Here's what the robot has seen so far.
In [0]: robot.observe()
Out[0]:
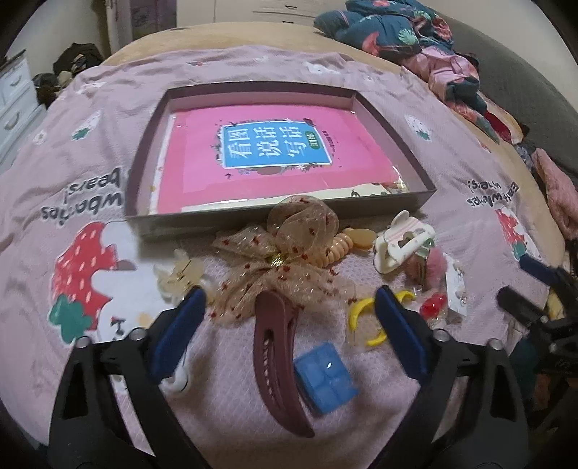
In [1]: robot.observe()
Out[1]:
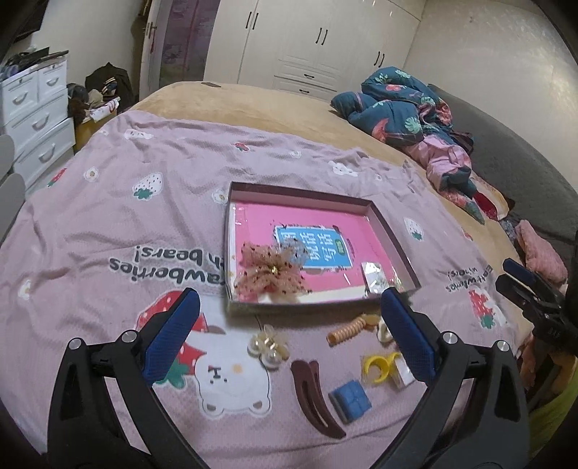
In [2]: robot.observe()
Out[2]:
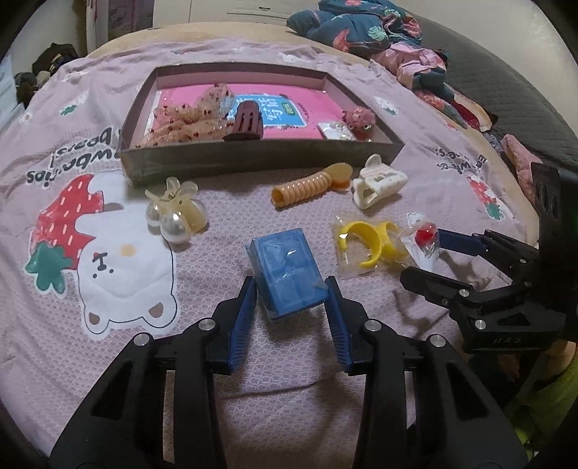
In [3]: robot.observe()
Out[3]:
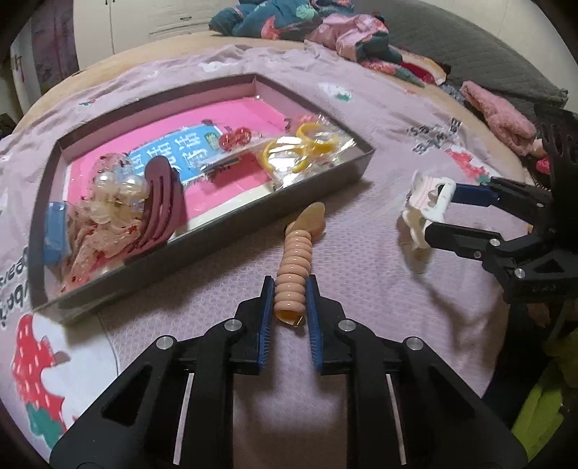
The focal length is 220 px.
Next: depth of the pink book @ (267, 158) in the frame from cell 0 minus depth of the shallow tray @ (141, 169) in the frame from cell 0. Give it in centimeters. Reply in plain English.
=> My estimate is 6.2 centimetres.
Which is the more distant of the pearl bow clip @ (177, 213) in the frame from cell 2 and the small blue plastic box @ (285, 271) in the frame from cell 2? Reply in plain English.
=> The pearl bow clip, by depth.
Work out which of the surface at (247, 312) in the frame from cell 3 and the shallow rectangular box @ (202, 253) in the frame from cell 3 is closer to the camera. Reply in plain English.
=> The surface at (247, 312) in the frame from cell 3 is the nearer one.
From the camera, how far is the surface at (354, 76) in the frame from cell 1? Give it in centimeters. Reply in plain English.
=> The camera is 218.5 centimetres from the surface at (354, 76) in the frame from cell 1.
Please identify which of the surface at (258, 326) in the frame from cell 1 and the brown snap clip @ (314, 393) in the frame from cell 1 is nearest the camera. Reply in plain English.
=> The nearer one is the brown snap clip @ (314, 393) in the frame from cell 1.
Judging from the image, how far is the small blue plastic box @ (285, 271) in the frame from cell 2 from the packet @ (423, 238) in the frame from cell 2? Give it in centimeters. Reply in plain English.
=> They're about 12.4 centimetres apart.
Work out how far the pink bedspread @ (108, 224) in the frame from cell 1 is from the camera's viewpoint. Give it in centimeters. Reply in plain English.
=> Close to 26.1 centimetres.
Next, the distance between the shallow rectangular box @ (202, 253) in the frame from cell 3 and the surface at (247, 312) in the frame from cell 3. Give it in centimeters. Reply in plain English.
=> That's roughly 6.3 centimetres.
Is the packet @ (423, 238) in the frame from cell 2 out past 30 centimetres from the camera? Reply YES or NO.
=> NO
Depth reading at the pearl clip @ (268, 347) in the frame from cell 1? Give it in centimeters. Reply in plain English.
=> Maybe 21.3 centimetres.
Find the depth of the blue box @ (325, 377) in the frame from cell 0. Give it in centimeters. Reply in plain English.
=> About 11.3 centimetres from the camera.
